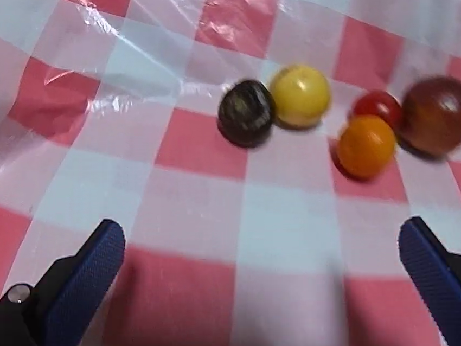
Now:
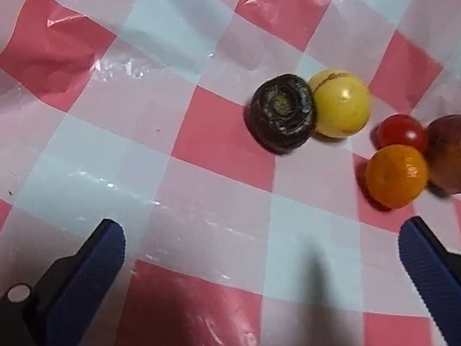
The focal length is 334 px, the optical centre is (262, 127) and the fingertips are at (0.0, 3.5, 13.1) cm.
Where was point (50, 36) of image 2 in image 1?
[48, 91]
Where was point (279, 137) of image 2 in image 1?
[244, 134]
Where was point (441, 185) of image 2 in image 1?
[425, 148]
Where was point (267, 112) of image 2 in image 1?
[231, 115]
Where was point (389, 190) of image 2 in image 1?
[359, 160]
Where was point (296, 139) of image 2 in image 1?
[261, 132]
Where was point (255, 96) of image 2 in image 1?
[221, 105]
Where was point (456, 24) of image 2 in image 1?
out of view
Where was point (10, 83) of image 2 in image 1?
[23, 130]
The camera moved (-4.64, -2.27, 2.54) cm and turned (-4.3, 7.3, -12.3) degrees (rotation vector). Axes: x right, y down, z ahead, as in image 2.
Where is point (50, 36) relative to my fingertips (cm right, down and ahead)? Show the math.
Match in image 1: (48, 91)
Lens distortion: too large to triangulate
Depth ≈ 13.9 cm
Right of the camera ≈ -10.6 cm
Down from the camera ≈ -4.6 cm
Offset = (right, down, depth) - fingertips = (-10.6, -4.6, 13.9) - (0.0, 3.5, 13.1) = (-10.6, -8.1, 0.8) cm
Would closing now pinch that exact spot? no
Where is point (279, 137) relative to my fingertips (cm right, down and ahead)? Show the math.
Match in image 1: (244, 134)
Lens distortion: small
Corrected for the turn = (244, 134) rotated by (4.3, -7.3, 12.3) degrees = (203, 100)
Disparity in x = 203 - 279 = -76 px
Pixels from centre = 203 - 262 = -59 px
Depth = (focal length · move right - pixels from centre · move ahead) / disparity = (334 · (-4.64) - (-59) · 2.54) / (-76) = (-1549.76 - (-149.86)) / (-76) = -1399.9 / (-76) = 18.4 cm
Right of the camera = (x - centre x) · depth / focal length = (279 - 262) · 18.4 / 334 = 0.9 cm
Down from the camera = (y - centre y) · depth / focal length = (137 - 127) · 18.4 / 334 = 0.6 cm
Offset = (right, down, depth) - fingertips = (0.9, 0.6, 18.4) - (0.0, 3.5, 13.1) = (0.9, -2.9, 5.3) cm
Would closing now pinch that exact spot? no
